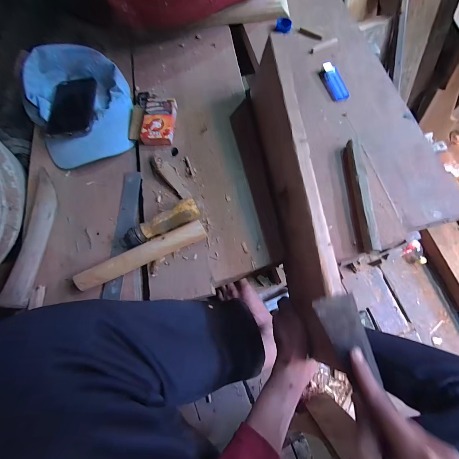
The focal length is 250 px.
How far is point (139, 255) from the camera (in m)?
0.371
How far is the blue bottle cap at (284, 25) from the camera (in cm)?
52.5
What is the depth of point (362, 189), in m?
0.381
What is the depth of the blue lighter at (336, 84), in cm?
47.6
